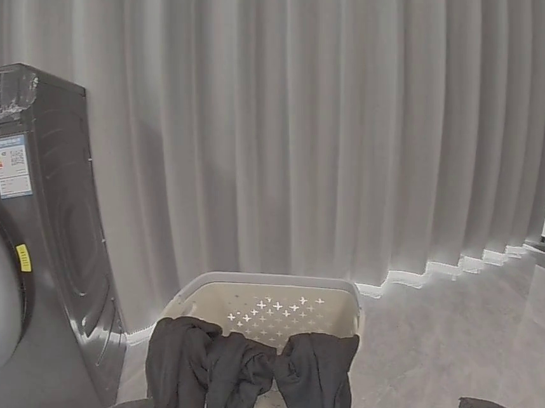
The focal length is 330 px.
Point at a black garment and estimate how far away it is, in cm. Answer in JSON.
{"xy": [312, 367], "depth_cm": 49.2}
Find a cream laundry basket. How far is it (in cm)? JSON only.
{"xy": [269, 309], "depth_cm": 78.7}
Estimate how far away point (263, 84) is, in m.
1.03
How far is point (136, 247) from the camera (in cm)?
103.7
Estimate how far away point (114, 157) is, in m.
0.91
